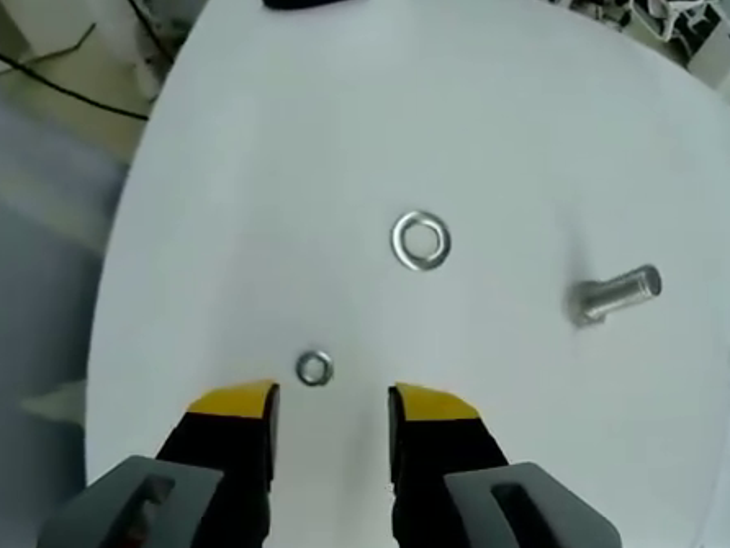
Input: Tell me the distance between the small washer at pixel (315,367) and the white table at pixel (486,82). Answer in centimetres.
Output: approximately 24.2 centimeters
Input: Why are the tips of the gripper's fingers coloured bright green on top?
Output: The tops of the gripper's fingertips are in fact yellow, not green.
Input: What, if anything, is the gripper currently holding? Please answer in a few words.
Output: Nothing; it is empty.
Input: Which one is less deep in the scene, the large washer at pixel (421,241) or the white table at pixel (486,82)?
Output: the large washer
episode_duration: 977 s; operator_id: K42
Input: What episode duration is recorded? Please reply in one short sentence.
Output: The recorded episode duration is 977 s.
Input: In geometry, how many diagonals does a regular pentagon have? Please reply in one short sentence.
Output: A regular pentagon has five diagonals.
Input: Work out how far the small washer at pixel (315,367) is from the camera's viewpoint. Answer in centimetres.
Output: approximately 17.3 centimeters
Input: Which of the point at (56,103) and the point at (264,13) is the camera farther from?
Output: the point at (56,103)
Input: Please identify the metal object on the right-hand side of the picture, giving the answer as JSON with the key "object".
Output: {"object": "bolt"}
